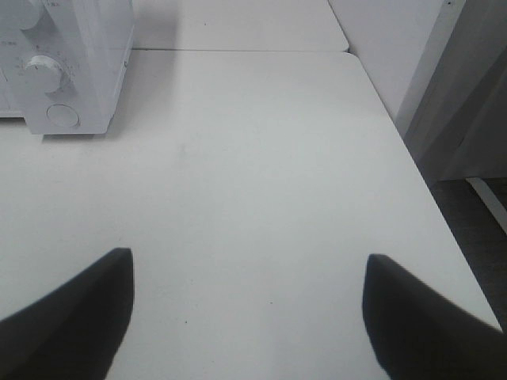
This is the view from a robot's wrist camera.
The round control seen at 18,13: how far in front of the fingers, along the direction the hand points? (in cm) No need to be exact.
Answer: About 31 cm, forward only.
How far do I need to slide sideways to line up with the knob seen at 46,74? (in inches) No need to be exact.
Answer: Around 8 in to the left.
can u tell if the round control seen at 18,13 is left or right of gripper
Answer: Hmm, left.
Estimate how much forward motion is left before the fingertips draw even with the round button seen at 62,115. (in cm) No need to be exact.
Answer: Estimated 38 cm.
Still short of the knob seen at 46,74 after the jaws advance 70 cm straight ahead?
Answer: No.
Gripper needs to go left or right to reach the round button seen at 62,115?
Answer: Left, as far as I can tell.
